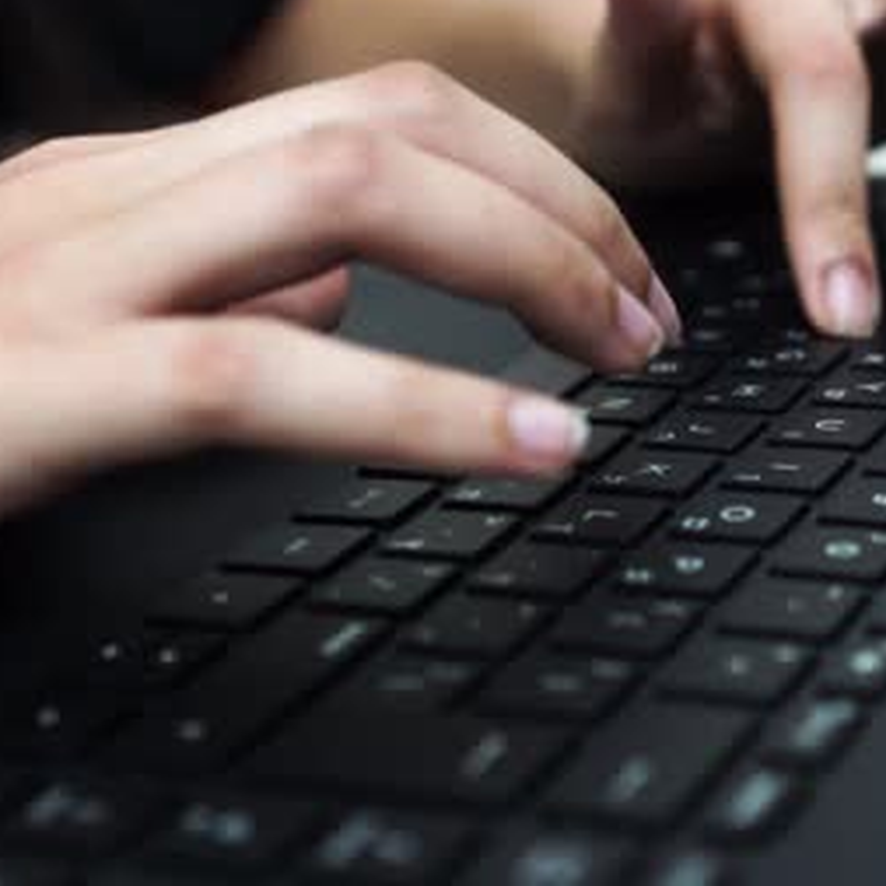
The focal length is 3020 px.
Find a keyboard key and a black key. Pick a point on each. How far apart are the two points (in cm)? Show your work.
Keyboard key: at (649, 765), depth ~ 28.0 cm
Black key: at (414, 758), depth ~ 28.6 cm
Offset across the image ~ 2.2 cm
Depth offset = 28.6 - 28.0 = 0.6 cm
Straight-line distance = sqrt(offset across the image**2 + depth offset**2) = sqrt(2.2**2 + 0.6**2) = 2.3 cm
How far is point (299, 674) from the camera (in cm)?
30.8
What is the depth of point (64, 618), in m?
0.331
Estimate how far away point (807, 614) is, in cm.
30.9
